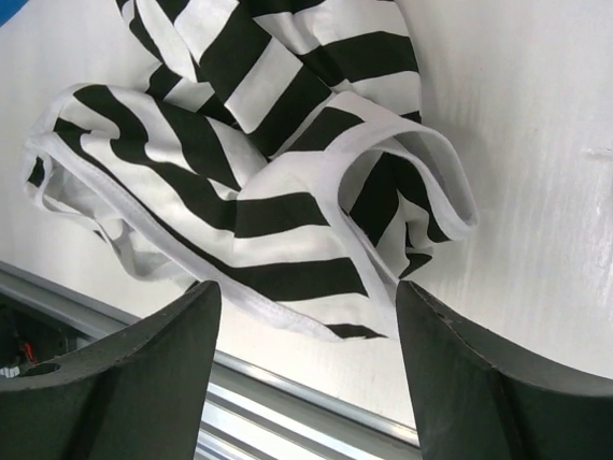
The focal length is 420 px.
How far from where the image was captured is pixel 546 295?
205 millimetres

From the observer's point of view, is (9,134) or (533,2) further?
(9,134)

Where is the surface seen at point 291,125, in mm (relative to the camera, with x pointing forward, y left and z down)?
(203, 7, -50)

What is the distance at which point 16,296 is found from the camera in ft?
1.472

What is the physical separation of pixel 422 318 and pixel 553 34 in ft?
0.504

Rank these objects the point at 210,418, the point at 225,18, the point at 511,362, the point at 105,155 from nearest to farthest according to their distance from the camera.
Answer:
the point at 511,362
the point at 225,18
the point at 105,155
the point at 210,418

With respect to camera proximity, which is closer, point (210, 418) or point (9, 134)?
point (210, 418)

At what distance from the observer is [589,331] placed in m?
0.199

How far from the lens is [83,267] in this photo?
1.278ft

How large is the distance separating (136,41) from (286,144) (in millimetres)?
177

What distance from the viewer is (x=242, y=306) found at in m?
0.218

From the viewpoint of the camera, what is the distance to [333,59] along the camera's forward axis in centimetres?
18.9

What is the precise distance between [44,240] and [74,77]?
16.3 cm

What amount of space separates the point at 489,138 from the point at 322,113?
0.299 feet

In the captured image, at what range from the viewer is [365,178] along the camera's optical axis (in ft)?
0.628

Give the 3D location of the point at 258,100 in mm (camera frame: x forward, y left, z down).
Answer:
(190, 21, -58)

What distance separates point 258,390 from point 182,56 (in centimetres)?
23.2

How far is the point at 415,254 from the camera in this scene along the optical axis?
0.721 feet

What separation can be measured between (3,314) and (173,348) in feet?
1.446

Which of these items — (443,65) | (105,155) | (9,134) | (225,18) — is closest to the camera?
(225,18)

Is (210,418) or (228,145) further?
(210,418)

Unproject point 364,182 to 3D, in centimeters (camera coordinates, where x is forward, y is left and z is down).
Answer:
(19.2, -2.6, -2.2)

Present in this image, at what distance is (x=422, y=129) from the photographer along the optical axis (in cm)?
16.5
